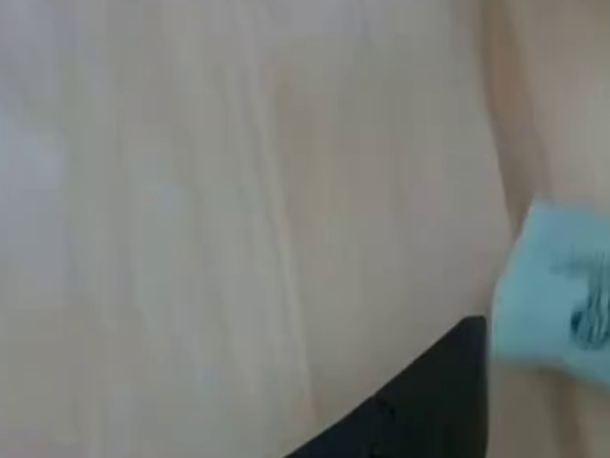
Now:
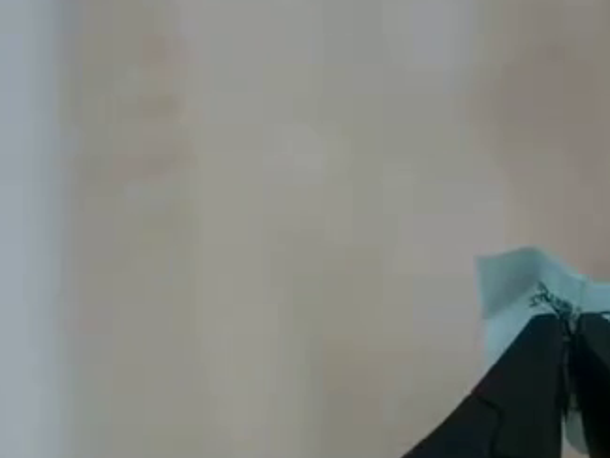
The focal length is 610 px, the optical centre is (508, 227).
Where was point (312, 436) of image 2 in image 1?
out of view
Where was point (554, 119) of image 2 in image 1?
[358, 119]
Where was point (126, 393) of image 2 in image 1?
out of view
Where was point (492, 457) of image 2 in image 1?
on the gripper
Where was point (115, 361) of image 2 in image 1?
out of view
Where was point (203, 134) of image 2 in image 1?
out of view
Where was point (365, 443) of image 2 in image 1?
out of view
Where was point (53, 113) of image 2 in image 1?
out of view
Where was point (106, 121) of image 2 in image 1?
out of view
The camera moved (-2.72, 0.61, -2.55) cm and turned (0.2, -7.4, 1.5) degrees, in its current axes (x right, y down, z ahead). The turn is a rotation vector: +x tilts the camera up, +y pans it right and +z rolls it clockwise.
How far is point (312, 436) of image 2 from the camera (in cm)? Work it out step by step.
In image 1: out of view, so can't triangulate
Depth ≈ 14.8 cm
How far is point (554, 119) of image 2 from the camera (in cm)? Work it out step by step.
In image 1: (358, 119)
Lens distortion: small
Corrected for the turn = (358, 119) rotated by (-0.2, 7.4, -1.5) degrees = (437, 127)
Disparity in x = 437 - 554 = -117 px
Pixels from centre = 437 - 508 = -71 px
Depth = (focal length · move right - pixels from centre · move ahead) / disparity = (610 · (-2.72) - (-71) · (-2.55)) / (-117) = (-1659.2 - 181.05) / (-117) = -1840.25 / (-117) = 15.7 cm
